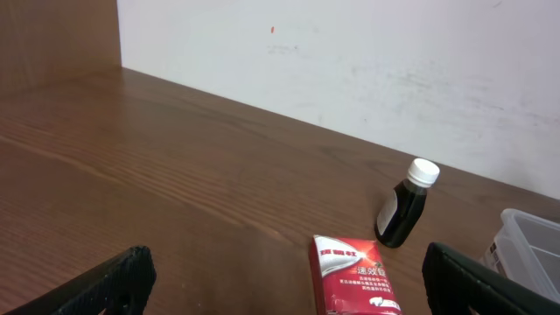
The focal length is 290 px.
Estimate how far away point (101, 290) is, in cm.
7.5
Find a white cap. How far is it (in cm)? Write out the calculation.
Location: (423, 171)
Endpoints: (410, 166), (435, 179)
Apparent size = √((435 − 410)² + (179 − 166)²) = 28 px
True size ≈ 3.0 cm
Distance from the camera = focal length × true size ÷ apparent size = 290 × 3.0 ÷ 28 = 31.1 cm
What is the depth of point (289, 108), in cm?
61.4
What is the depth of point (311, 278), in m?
0.291
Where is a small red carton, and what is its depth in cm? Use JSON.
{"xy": [351, 281], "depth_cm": 25.3}
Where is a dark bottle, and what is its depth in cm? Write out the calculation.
Location: (403, 206)
Endpoints: (382, 242), (431, 162)
Apparent size = √((431 − 382)² + (242 − 162)²) = 94 px
True size ≈ 11.5 cm
Distance from the camera = focal length × true size ÷ apparent size = 290 × 11.5 ÷ 94 = 35.5 cm
